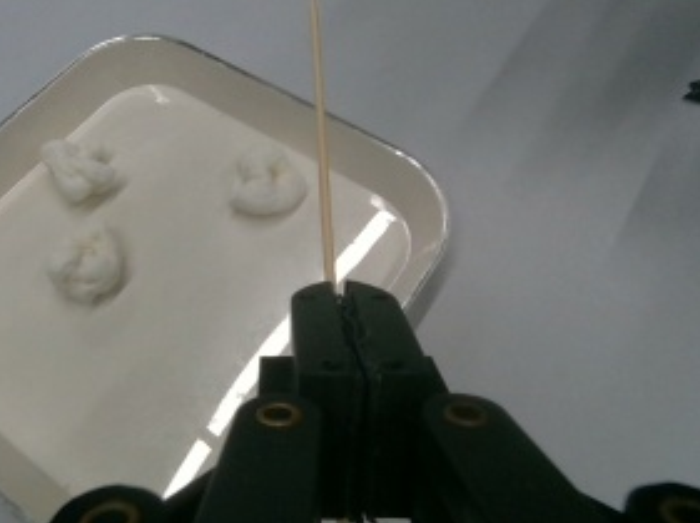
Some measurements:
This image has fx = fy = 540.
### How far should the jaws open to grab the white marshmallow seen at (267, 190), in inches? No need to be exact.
About 1 inch, judging by the image.

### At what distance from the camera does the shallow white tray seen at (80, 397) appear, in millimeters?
Looks like 163 millimeters.

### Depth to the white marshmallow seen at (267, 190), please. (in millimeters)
About 178 millimeters.

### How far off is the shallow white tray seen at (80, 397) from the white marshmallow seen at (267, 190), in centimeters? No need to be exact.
I'd say 9 centimeters.

